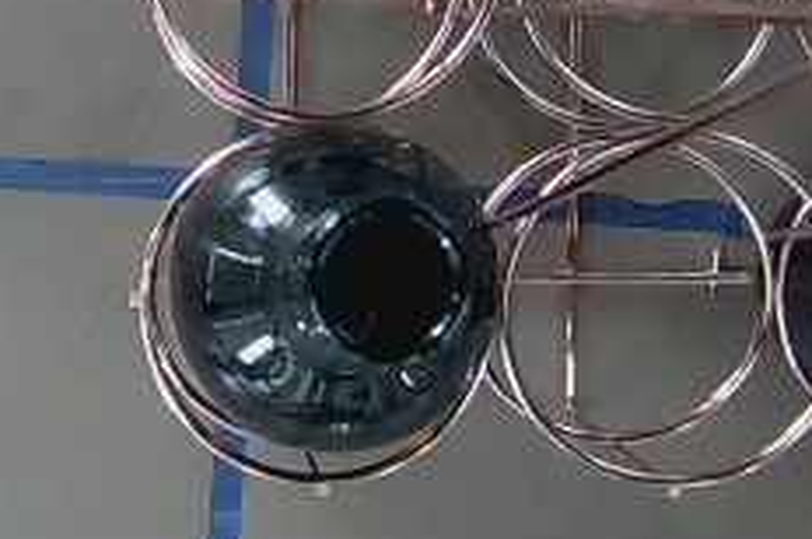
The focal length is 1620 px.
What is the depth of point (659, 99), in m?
0.50
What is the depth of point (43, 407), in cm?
50.2
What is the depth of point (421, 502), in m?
0.51
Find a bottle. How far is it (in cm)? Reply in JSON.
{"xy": [334, 274], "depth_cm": 24.7}
